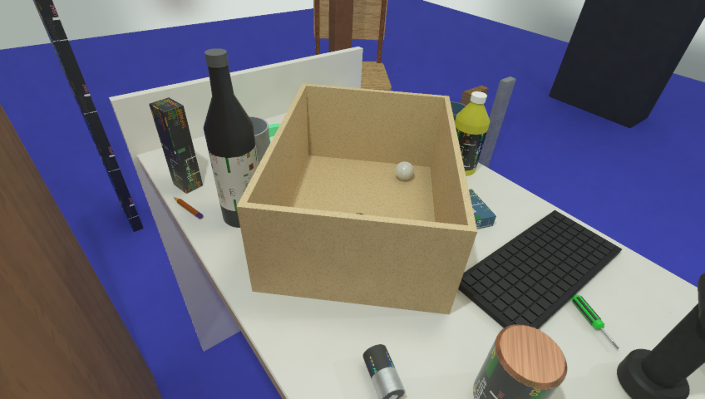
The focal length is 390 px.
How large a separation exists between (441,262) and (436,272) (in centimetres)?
2.1

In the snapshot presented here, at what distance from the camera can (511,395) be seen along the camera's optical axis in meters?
0.412

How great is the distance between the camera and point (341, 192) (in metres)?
0.793

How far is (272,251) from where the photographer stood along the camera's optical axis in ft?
1.750

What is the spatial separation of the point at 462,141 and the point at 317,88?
1.050 feet

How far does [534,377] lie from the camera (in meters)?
0.394

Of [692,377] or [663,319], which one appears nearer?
[692,377]

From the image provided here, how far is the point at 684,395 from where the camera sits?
18.26 inches

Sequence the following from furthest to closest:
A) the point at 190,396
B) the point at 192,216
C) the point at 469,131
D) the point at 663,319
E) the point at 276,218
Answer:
the point at 190,396 → the point at 469,131 → the point at 192,216 → the point at 663,319 → the point at 276,218

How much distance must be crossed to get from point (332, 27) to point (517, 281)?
1423 mm

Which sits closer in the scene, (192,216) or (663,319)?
(663,319)

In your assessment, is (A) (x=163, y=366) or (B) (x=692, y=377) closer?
(B) (x=692, y=377)

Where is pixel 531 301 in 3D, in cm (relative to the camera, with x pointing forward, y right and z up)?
(58.3, 26.9, -15.3)

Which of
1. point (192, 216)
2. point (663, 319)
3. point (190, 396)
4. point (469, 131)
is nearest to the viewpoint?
point (663, 319)

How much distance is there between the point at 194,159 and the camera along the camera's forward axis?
2.458 ft

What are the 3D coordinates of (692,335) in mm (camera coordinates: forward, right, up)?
(420, 368, -147)

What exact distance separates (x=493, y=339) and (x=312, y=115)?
551 mm

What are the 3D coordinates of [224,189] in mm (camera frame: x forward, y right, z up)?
(651, -215, 17)

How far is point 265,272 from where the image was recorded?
0.563m

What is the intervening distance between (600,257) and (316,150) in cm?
59.1

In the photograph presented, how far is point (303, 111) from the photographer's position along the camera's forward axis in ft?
2.608

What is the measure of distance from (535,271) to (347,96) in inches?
18.88

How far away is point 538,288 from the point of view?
1.980 ft
